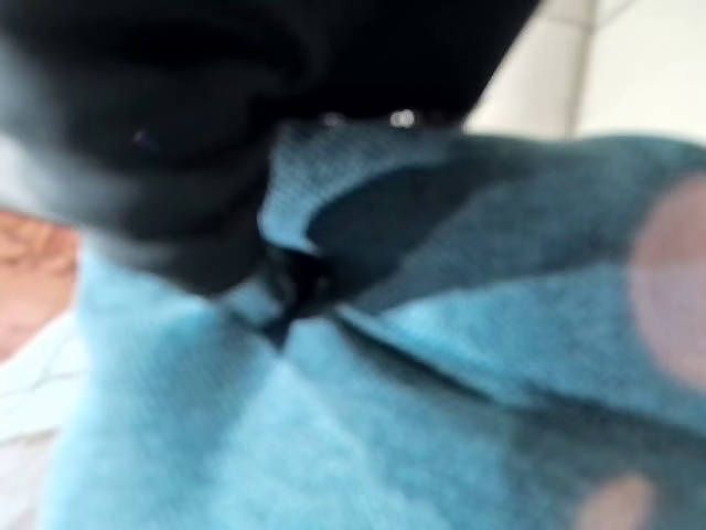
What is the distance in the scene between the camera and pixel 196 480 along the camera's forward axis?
8.5 cm

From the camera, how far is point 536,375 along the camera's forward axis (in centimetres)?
7.5

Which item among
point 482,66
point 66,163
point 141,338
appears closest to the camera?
point 66,163

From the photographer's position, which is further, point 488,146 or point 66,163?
point 488,146

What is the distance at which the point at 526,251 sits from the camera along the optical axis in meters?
0.077

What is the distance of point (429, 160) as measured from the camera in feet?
0.269

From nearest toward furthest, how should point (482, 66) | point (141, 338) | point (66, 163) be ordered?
point (66, 163), point (482, 66), point (141, 338)

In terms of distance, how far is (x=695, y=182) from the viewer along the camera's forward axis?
73 millimetres

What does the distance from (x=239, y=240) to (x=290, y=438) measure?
0.049 meters

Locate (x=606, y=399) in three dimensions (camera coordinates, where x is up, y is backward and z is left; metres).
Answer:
(-0.025, -0.073, -0.056)

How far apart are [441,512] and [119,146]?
0.277ft

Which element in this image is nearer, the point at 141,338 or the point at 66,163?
the point at 66,163

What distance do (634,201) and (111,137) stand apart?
9.8 cm

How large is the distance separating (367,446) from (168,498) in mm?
49

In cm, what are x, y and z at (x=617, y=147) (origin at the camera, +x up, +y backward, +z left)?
(3.0, -7.7, -6.2)

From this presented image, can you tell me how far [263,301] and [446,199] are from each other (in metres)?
0.051

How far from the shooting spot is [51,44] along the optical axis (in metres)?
0.036

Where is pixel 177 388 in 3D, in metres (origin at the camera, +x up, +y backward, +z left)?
(-0.028, -0.091, 0.041)

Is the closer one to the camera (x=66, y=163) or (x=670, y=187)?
(x=66, y=163)

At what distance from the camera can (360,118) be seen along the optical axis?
0.080m

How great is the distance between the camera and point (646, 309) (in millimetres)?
73

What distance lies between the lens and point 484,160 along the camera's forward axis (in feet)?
0.264

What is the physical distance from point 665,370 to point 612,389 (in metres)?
0.011
